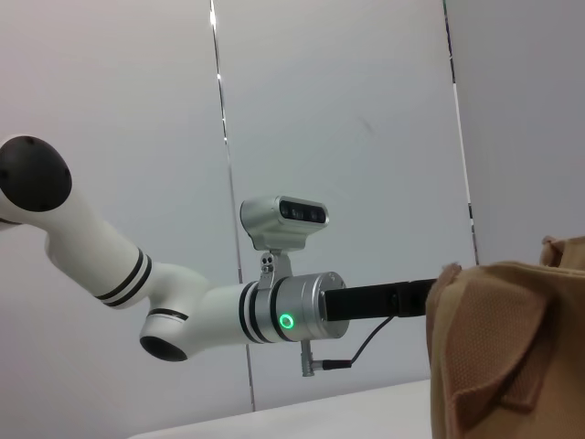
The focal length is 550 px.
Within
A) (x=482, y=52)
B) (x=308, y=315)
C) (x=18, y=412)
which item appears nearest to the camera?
(x=308, y=315)

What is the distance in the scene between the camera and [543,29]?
0.75 metres

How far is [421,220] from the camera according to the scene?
92.0 centimetres

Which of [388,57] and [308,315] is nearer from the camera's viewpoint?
[308,315]

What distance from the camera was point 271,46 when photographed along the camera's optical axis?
0.89 metres

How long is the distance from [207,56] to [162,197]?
23.1 centimetres

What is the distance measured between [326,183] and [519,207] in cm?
29.2

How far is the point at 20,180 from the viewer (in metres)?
0.45

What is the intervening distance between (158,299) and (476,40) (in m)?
0.65

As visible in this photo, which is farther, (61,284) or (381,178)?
(381,178)

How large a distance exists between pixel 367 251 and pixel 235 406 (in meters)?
0.31

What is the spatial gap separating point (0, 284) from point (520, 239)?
2.447 feet

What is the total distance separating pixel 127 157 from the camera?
82.7 cm

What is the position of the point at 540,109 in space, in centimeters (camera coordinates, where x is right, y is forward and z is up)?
(33.2, 76.8, 15.3)

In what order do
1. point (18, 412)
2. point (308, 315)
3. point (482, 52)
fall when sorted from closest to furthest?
point (308, 315) < point (18, 412) < point (482, 52)

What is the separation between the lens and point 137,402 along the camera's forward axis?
79.5cm

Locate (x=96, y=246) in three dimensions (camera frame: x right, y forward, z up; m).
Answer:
(-0.183, 0.503, -0.023)

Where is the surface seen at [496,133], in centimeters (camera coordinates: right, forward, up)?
(30.5, 85.9, 13.4)

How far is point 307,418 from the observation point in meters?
0.79

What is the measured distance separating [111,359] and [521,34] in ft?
2.43

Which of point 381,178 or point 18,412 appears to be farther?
point 381,178

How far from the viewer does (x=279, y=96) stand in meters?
0.88

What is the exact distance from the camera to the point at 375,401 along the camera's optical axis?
827mm
